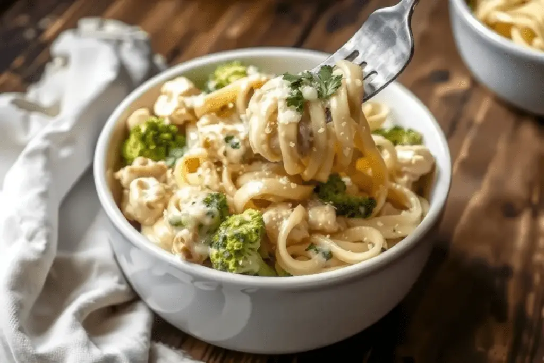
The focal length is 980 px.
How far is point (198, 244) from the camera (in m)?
0.433
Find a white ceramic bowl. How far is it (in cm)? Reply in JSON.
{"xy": [254, 295], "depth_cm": 42.0}
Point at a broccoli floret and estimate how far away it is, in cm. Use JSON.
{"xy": [240, 245], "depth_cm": 42.2}
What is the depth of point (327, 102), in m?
0.450
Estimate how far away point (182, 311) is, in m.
0.443
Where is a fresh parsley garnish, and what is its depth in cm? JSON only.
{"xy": [314, 81], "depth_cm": 45.1}
